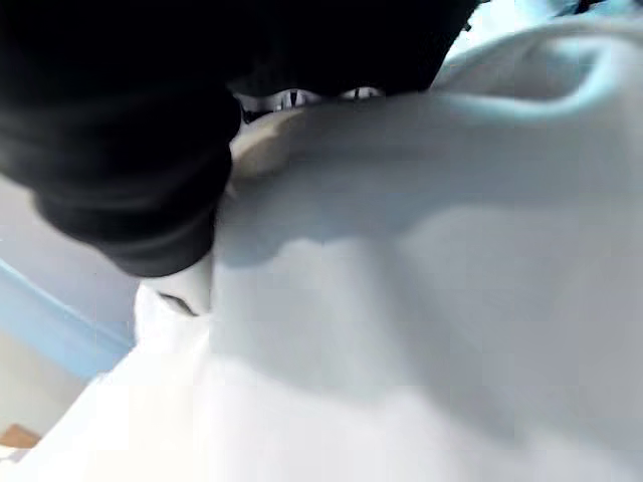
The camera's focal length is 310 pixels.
- Need to know the nearer one: point x=582, y=86 or point x=150, y=96. Return JSON.
- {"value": "point x=150, y=96"}
- Estimate depth: point x=286, y=301. I need it in centimetres. Roughly is fine. Return JSON.
- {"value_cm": 9}
- What's nearer the camera in this picture, point x=515, y=184 or point x=427, y=448? Return JSON.
- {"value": "point x=427, y=448"}
- Roughly how far is point x=582, y=86 from point x=427, y=448 in the actual scene, in centimetres? Roughly is fine. Return JSON.
- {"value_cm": 11}
- If you stretched a string from point x=407, y=298 straight to point x=286, y=301, how long would it be, in centimetres? Roughly is fine. Return JSON.
- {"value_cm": 3}
- Distance of point x=156, y=252 from the lens, in centimetres? Roughly is fine. Return JSON.
- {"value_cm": 9}
- I want to know how far point x=150, y=96 is from point x=515, y=184. I need it in centimetres. Roughly is fine. Return JSON.
- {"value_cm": 9}
